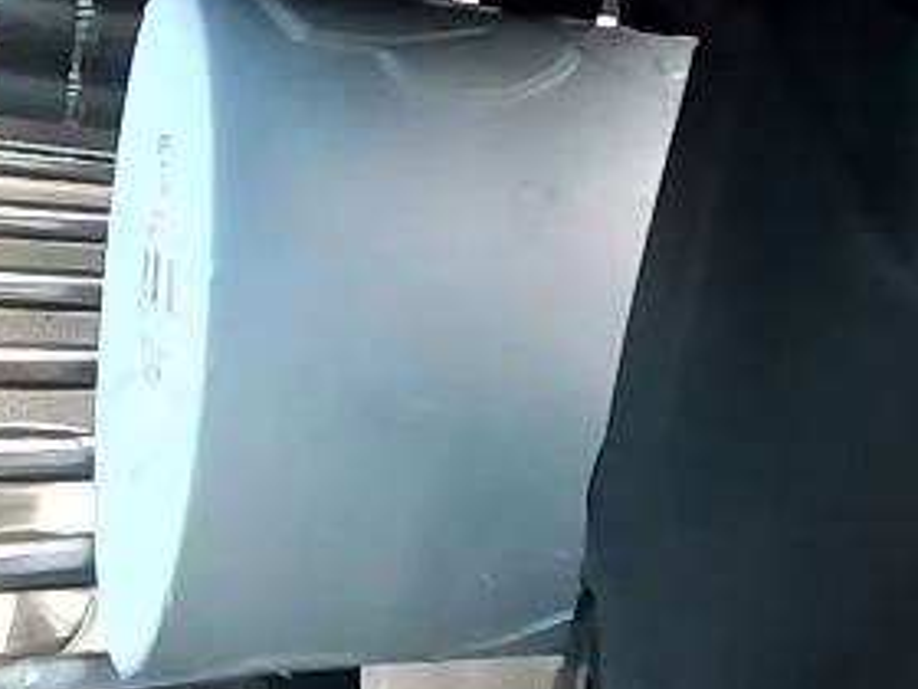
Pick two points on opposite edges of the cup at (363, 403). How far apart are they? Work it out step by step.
Real span ≈ 5.8 cm
Opposite edges: (329, 668), (415, 11)
Span in the image = sqrt((415 - 329)^2 + (668 - 11)^2) = 663 px
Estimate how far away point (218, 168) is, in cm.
7.7
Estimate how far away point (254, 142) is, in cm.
7.8
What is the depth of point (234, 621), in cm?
8.2
